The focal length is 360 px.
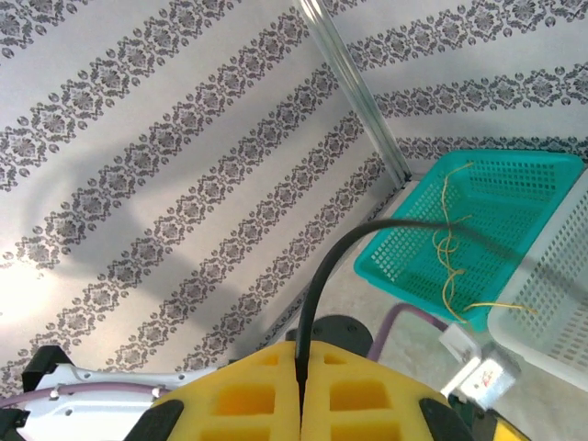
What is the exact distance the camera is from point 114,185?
2.154ft

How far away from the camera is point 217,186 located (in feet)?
2.494

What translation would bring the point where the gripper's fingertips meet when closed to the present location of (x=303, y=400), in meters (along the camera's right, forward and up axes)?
(0.001, -0.027, 0.003)

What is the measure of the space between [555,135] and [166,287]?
789 millimetres

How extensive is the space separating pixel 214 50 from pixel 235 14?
0.281 ft

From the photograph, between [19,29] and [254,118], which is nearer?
[19,29]

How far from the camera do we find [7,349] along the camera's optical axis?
2.045ft

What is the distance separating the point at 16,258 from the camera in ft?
1.973

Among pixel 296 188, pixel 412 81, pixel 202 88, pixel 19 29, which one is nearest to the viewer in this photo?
pixel 19 29

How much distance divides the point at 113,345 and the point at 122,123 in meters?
0.432

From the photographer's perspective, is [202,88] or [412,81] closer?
[202,88]

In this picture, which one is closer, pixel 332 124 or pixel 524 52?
pixel 524 52

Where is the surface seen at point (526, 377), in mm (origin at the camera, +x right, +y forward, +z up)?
(325, 500, -213)

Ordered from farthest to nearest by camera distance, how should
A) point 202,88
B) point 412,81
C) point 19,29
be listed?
point 412,81 → point 202,88 → point 19,29

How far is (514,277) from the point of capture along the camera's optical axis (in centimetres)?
49.6

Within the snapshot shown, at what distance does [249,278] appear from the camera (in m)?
0.847

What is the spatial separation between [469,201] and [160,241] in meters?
0.654

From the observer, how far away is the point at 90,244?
2.154ft

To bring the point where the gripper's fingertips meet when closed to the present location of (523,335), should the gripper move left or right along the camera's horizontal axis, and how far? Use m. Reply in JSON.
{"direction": "right", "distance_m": 0.314}

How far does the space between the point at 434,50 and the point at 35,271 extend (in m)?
0.821

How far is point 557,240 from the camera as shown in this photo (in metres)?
0.518

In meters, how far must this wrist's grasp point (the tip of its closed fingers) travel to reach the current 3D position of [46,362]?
0.370

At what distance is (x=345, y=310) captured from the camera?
77.6cm

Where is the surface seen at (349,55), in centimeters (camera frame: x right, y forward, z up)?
(12.7, 82.6, 38.8)

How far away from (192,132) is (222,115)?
0.073 m

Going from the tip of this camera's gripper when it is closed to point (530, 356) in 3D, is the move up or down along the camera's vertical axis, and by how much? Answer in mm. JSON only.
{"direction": "down", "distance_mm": 119}

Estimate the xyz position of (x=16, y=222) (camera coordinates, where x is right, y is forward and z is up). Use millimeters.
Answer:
(-459, 592, 3)
